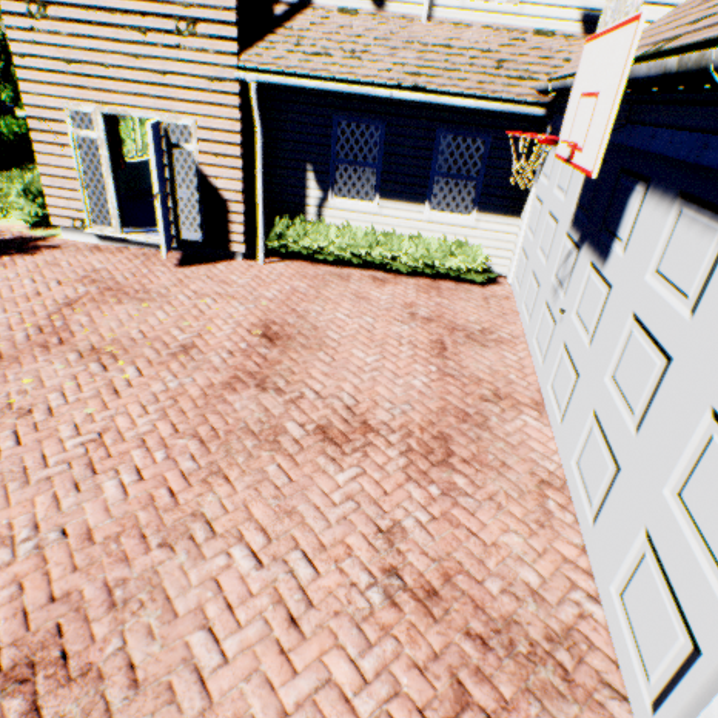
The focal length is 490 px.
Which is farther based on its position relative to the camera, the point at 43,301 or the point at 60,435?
the point at 43,301

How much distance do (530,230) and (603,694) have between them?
25.0 feet

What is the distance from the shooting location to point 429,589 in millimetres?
3581

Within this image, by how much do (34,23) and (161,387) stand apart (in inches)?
296

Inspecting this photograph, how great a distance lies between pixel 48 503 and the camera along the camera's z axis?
13.6 ft

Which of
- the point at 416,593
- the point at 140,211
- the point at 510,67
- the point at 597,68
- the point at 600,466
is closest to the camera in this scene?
the point at 416,593

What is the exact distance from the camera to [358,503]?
4356 mm

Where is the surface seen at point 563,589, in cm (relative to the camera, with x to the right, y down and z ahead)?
(159, 180, 365)

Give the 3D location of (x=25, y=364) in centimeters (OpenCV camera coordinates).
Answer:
(-404, 9, 613)

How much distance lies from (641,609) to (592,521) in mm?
1024

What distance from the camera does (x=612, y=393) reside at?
13.1 feet

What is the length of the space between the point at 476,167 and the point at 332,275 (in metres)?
3.67

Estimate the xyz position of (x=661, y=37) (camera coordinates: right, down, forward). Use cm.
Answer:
(248, -260, 418)

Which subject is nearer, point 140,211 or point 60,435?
point 60,435

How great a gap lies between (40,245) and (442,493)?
1003cm

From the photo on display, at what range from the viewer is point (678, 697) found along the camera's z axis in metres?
2.39

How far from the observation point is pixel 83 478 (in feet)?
14.5

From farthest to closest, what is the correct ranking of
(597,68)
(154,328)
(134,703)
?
(154,328)
(597,68)
(134,703)

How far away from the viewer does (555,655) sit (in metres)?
3.16

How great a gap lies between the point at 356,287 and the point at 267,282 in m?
1.66

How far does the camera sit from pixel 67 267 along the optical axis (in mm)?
9374

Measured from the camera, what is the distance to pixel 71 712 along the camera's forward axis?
2713 millimetres

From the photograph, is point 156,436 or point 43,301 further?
point 43,301
